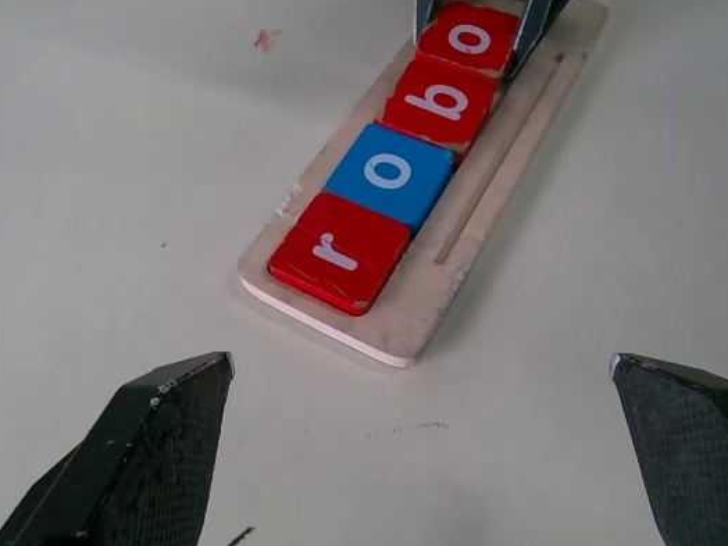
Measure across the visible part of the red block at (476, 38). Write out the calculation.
True size ≈ 3.0 cm
Edge pixels: (432, 23), (510, 51)
Size in pixels = √((510 − 432)² + (51 − 23)²) = 83 px
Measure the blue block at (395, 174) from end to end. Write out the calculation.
True size ≈ 3.2 cm
Edge pixels: (349, 150), (438, 196)
Size in pixels = √((438 − 349)² + (196 − 150)²) = 100 px
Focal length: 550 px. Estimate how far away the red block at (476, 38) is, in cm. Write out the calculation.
Distance from the camera = focal length × true size ÷ size in pixels = 550 × 3.0 ÷ 83 = 19.9 cm
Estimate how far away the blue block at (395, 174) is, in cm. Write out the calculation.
Distance from the camera = focal length × true size ÷ size in pixels = 550 × 3.2 ÷ 100 = 17.6 cm
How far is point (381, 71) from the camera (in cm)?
20.1
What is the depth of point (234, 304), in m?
0.164
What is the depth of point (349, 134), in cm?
18.4
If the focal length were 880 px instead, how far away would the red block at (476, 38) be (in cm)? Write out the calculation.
Distance from the camera = focal length × true size ÷ size in pixels = 880 × 3.0 ÷ 83 = 31.8 cm
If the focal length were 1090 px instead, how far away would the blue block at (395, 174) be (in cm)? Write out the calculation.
Distance from the camera = focal length × true size ÷ size in pixels = 1090 × 3.2 ÷ 100 = 34.9 cm
